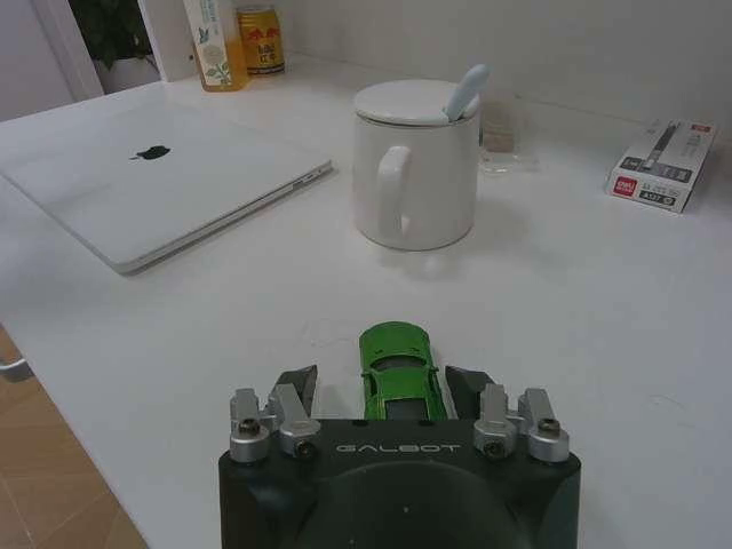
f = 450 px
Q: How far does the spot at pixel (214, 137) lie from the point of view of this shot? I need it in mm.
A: 457
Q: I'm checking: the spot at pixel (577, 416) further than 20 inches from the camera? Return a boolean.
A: False
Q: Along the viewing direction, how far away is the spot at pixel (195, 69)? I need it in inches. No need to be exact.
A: 27
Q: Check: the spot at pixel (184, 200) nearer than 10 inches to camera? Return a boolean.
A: False
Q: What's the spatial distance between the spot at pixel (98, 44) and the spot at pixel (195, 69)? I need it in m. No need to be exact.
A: 1.78
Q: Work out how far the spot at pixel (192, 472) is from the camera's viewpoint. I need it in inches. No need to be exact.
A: 8
